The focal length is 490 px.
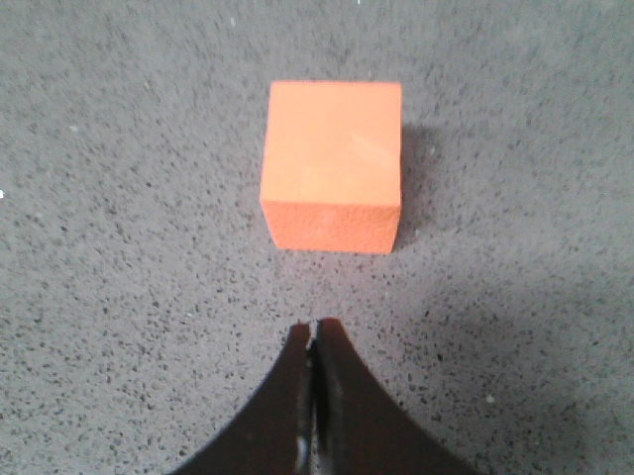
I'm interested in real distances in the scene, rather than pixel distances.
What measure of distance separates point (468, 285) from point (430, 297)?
2.0 centimetres

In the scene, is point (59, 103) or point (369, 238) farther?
point (59, 103)

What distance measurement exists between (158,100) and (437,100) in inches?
6.53

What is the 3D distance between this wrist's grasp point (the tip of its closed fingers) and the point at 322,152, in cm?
10.9

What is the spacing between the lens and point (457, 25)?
30.9 centimetres

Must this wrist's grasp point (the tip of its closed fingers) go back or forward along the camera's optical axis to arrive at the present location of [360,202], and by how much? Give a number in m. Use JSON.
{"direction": "forward", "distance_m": 0.080}

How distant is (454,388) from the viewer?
8.73 inches

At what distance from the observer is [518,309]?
235 mm

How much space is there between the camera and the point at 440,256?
247 millimetres

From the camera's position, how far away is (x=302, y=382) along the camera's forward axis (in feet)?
0.28

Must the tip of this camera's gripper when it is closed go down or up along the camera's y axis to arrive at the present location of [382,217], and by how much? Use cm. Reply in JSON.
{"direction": "up", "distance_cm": 3.6}

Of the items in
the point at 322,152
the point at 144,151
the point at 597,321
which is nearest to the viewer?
the point at 322,152

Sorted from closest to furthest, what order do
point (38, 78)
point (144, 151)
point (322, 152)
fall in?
point (322, 152) < point (144, 151) < point (38, 78)

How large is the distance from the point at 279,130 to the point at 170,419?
0.14 m

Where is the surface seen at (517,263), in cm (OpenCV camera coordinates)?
(10.1, 1.9, 24.4)

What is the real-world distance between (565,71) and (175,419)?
28.3cm

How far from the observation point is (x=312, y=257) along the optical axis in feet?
0.82

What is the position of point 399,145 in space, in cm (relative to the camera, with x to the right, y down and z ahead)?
(3.6, -3.4, 20.5)

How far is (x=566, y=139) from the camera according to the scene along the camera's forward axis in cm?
27.1

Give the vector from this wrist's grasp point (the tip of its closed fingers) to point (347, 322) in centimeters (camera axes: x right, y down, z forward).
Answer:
(1.3, 1.5, 12.0)

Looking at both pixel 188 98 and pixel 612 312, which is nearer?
pixel 612 312

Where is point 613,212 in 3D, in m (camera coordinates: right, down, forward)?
(0.154, -0.007, 0.252)

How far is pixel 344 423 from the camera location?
74mm

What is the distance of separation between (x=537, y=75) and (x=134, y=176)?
240 mm

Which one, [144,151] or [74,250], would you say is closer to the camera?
[74,250]

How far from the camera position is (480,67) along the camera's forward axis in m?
0.29

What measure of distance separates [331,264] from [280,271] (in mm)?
26
